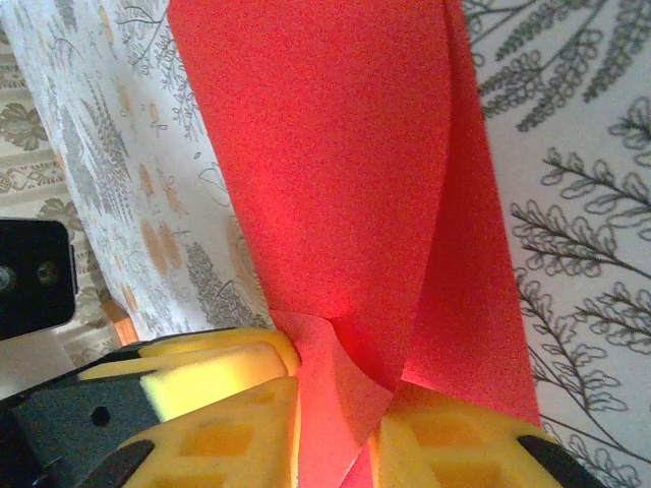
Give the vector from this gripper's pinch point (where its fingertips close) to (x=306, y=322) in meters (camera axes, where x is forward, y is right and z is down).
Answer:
(0.037, -0.008, -0.010)

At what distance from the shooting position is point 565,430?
0.070 meters

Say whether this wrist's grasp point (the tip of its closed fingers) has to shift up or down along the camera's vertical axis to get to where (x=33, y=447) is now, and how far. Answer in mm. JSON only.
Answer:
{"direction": "down", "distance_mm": 23}

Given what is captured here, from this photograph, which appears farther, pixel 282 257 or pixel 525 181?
pixel 282 257

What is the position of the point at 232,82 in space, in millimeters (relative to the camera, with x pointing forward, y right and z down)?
(114, -28, -46)

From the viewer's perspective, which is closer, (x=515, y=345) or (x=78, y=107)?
(x=515, y=345)

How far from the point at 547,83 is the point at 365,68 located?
0.113 ft

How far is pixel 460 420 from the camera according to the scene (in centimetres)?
7.0

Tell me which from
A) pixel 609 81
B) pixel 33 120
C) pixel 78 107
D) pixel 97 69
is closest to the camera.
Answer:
pixel 609 81

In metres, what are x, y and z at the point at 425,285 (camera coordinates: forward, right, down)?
(0.084, 0.021, 0.009)

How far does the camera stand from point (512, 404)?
0.077m

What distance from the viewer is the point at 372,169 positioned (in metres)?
0.085

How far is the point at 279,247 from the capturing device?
0.126m

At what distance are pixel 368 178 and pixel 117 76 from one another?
18.0 cm

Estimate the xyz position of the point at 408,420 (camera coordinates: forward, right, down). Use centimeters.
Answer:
(6.9, 1.4, 3.1)

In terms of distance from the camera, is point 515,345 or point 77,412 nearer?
point 515,345

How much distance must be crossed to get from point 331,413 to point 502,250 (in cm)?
8.6

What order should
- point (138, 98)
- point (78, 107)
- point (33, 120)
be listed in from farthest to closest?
1. point (33, 120)
2. point (78, 107)
3. point (138, 98)

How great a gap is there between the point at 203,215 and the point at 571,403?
14.8cm

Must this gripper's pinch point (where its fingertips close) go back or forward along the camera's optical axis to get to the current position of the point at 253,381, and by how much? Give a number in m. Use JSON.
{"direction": "forward", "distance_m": 0.027}

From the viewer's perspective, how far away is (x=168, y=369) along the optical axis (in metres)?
0.112

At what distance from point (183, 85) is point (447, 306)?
0.403ft

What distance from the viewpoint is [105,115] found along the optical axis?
0.248m

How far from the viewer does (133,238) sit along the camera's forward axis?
30.4 centimetres

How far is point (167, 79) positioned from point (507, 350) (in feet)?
0.497

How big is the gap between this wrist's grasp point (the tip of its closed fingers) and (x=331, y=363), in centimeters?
3.2

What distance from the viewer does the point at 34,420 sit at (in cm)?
11.1
